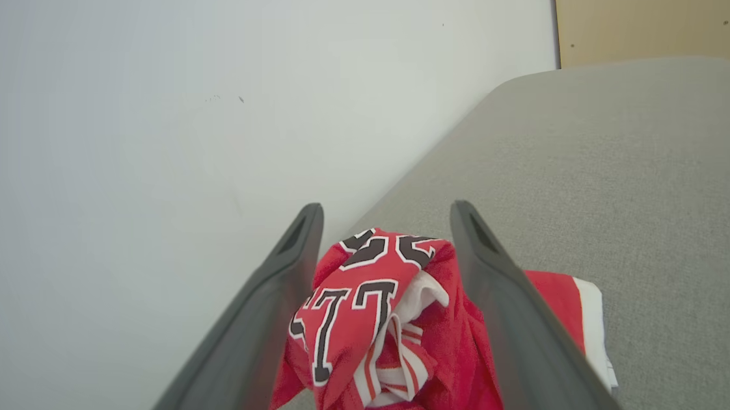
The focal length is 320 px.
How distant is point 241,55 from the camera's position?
1.218ft

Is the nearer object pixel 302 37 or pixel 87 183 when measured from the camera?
pixel 87 183

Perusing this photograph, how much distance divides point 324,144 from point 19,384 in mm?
439

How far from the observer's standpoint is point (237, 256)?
434 millimetres

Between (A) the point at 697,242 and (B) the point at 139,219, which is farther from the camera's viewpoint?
(B) the point at 139,219

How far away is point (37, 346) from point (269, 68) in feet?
1.28

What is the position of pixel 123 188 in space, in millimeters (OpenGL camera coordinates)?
(-250, 17, -330)

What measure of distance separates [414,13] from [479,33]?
0.23 meters

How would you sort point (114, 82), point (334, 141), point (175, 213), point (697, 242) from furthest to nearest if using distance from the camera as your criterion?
point (334, 141)
point (175, 213)
point (114, 82)
point (697, 242)

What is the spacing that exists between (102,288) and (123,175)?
126mm

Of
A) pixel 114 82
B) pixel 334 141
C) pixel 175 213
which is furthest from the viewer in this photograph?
pixel 334 141

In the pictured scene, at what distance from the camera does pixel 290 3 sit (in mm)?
393

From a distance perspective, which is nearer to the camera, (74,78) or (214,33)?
(74,78)

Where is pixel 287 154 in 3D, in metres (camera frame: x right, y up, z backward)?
(-0.108, 0.071, -0.453)

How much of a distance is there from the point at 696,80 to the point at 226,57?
1.985ft

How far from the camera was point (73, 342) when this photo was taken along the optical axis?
13.03 inches

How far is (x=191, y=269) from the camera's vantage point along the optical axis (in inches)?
15.77

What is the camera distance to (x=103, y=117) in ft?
0.98

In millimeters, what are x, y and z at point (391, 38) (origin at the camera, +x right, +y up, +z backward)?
(44, 278, -529)

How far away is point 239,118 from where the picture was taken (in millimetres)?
394

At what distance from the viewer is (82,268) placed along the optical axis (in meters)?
0.32

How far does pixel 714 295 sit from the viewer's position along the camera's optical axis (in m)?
0.20

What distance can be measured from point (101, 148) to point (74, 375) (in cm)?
25.0
